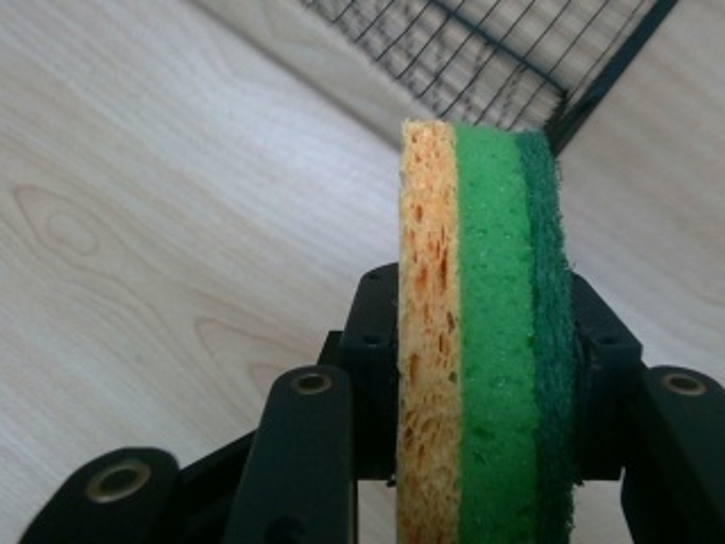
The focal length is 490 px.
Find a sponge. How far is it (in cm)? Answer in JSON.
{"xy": [485, 357], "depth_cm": 7.1}
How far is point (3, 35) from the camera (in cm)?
21.9
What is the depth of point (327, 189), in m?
0.204
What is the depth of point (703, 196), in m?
0.201
